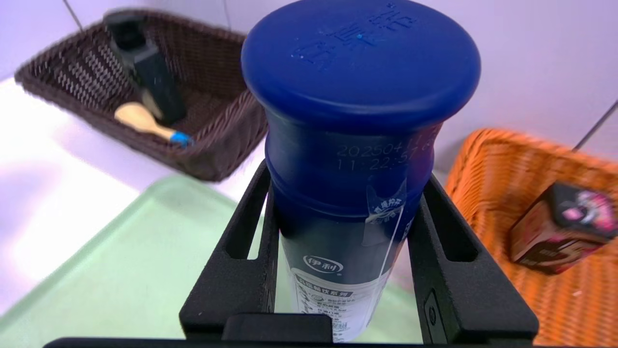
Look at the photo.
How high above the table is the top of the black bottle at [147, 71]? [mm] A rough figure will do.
It reaches 153 mm.

